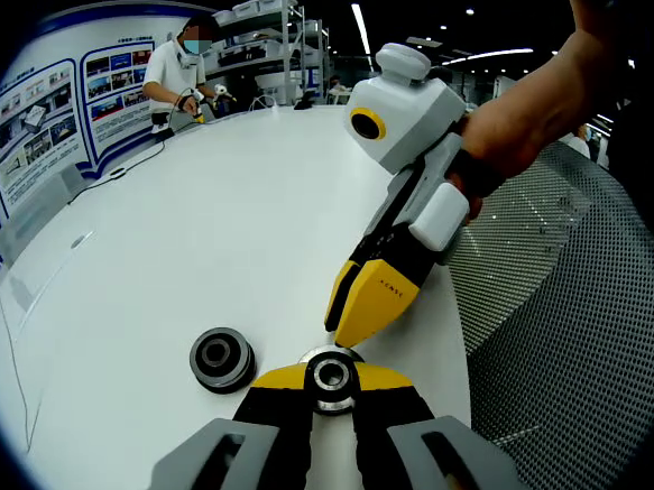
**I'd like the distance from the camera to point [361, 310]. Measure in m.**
0.115m.

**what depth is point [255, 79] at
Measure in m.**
2.163m.

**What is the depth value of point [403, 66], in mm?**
117mm.

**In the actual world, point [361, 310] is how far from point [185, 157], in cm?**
68.7cm.

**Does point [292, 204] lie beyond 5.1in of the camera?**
Yes.

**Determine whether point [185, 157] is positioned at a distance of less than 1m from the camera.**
Yes.

